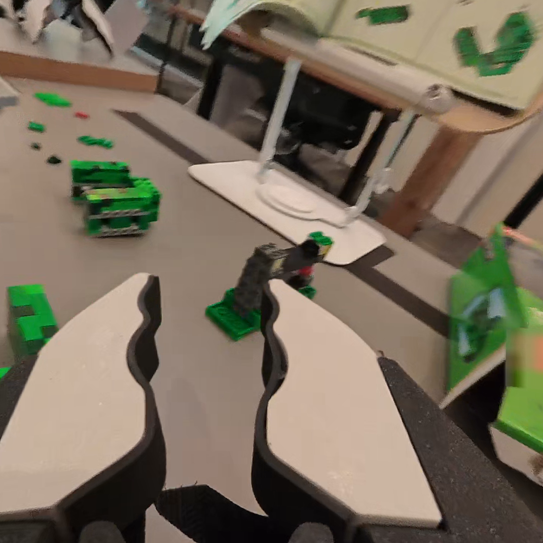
Question: between pixel (x=58, y=356) and pixel (x=410, y=199) which is further from camera
Answer: pixel (x=410, y=199)

Question: between pixel (x=92, y=27) and pixel (x=447, y=171) which is further from camera
Answer: pixel (x=447, y=171)

Question: between pixel (x=368, y=362) and pixel (x=55, y=46) which is further from camera
Answer: pixel (x=55, y=46)

Question: Let me know the depth of pixel (x=277, y=376). Give it in millimetres.
Answer: 88

